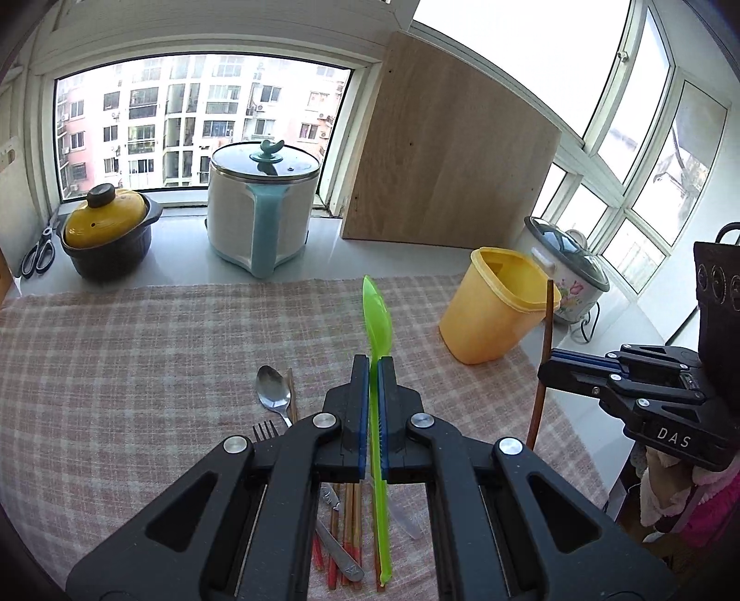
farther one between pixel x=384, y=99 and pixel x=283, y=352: Pixel x=384, y=99
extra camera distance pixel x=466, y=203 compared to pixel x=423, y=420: 52 centimetres
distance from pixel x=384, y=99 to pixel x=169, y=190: 45 centimetres
